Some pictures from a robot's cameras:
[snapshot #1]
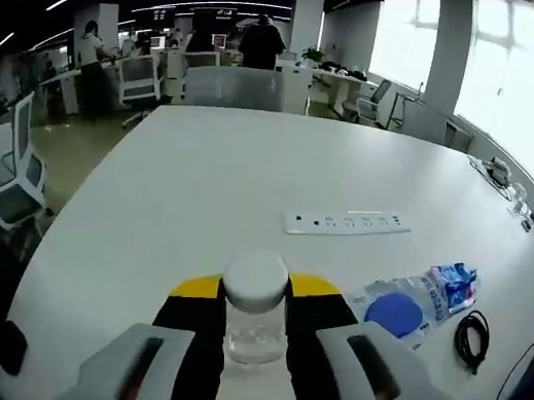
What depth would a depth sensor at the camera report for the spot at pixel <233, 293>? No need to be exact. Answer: 9 centimeters
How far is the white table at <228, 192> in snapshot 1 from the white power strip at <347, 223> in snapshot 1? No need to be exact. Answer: 24 centimeters
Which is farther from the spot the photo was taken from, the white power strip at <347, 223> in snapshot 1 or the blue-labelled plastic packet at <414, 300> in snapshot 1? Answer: The white power strip
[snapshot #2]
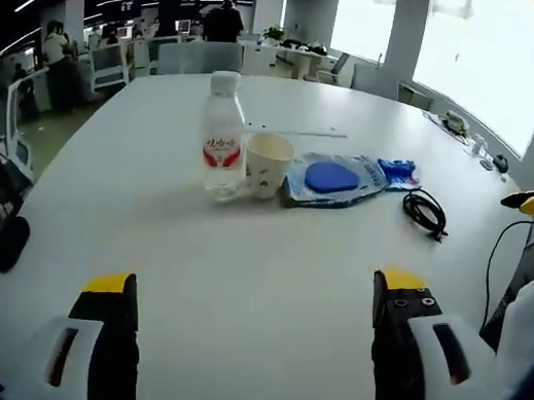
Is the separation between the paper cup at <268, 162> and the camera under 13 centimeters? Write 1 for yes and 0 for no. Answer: 0
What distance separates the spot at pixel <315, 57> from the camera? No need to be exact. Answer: 288 centimeters
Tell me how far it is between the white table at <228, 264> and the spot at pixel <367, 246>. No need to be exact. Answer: 20 centimeters
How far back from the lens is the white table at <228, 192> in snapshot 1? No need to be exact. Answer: 42 centimeters
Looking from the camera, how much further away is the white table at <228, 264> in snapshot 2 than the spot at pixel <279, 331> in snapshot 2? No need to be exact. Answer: 5 centimeters
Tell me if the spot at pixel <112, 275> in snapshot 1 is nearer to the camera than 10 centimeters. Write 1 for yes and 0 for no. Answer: 0
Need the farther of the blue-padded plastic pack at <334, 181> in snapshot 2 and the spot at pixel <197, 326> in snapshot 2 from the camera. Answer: The blue-padded plastic pack at <334, 181> in snapshot 2
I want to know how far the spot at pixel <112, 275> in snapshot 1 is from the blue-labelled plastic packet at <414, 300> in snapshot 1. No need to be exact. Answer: 45 centimeters
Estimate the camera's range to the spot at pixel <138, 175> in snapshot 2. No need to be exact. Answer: 32 centimeters
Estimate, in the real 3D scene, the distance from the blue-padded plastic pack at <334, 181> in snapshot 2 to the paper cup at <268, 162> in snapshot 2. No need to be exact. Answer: 15 centimeters
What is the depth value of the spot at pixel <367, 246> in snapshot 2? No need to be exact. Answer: 29 centimeters
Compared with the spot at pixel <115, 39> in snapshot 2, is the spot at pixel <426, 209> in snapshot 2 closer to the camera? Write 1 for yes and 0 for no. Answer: 1
